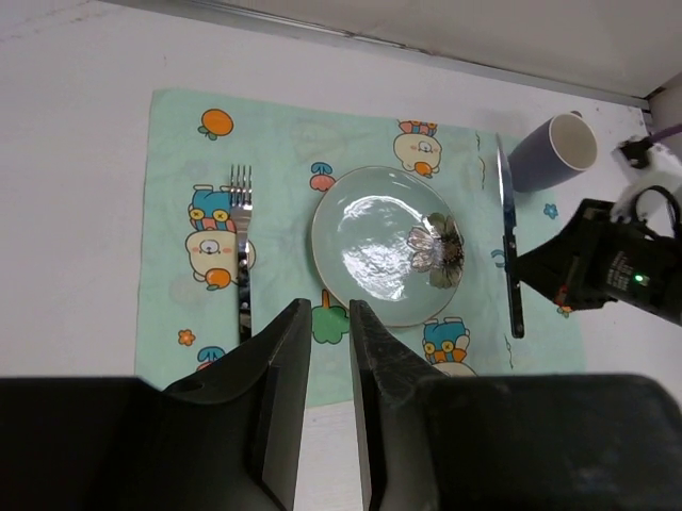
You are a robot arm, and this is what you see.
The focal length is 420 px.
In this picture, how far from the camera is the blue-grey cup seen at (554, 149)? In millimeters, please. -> The blue-grey cup seen at (554, 149) sits about 511 mm away.
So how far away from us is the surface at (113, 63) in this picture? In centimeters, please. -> The camera is 46.6 cm from the surface at (113, 63).
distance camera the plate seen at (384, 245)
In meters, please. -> It's about 0.513 m away.
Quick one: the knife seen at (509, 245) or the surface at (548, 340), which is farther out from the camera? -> Probably the surface at (548, 340).
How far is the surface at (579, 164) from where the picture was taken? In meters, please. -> Looks like 0.540 m.
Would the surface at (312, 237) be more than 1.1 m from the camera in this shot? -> No.
